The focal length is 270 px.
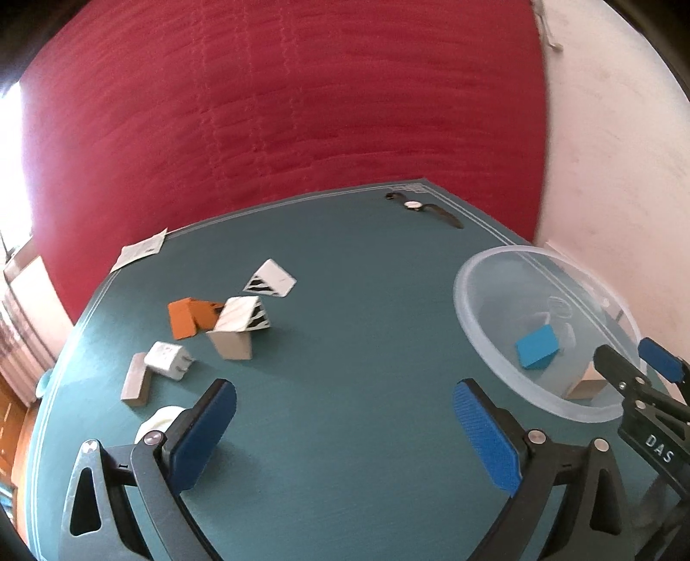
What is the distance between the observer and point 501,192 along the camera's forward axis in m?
0.645

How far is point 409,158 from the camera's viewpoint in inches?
21.78

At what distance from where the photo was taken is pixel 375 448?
0.507ft

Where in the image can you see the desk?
[345, 388]

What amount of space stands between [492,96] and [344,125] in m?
0.424

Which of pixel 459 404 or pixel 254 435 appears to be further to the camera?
pixel 254 435

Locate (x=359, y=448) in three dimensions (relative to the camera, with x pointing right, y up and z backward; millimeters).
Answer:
(8, -94, -156)

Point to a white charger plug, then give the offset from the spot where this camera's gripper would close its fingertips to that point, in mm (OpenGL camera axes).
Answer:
(168,360), offset (-158, -16, -64)

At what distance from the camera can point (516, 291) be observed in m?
0.250

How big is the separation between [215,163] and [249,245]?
0.865 feet

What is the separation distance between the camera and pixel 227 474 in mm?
141

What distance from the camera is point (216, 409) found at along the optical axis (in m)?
0.085

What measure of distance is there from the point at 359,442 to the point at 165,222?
2.037 feet

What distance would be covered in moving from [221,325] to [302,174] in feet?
1.474

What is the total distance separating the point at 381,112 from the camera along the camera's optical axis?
477 mm

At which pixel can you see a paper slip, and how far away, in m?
(139,251), 0.435 m

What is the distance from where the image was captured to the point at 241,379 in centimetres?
20.4

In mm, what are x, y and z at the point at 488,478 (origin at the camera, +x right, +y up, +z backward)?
(90, -111, -125)

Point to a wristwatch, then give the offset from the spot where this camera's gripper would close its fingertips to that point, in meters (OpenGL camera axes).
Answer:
(420, 206), offset (0.127, 0.202, -0.295)

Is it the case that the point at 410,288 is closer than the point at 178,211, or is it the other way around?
the point at 410,288

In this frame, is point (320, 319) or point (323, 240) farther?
point (323, 240)
